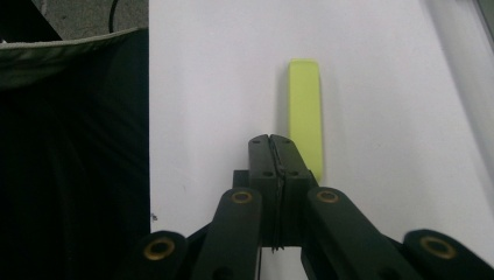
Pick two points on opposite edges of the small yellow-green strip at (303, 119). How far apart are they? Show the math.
Actual size ≈ 1.4 cm
Endpoints: (288, 120), (320, 119)
Size in the image = √((320 - 288)² + (120 - 119)²) = 32 px
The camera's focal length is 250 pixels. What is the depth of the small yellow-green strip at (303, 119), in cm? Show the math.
Distance = focal length × actual size / size in the image = 250 × 1.4 / 32 = 10.9 cm
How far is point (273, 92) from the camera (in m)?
0.12
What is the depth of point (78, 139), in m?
0.21
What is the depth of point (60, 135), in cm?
19.8
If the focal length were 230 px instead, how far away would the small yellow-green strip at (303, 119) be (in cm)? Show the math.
Distance = focal length × actual size / size in the image = 230 × 1.4 / 32 = 10.1 cm
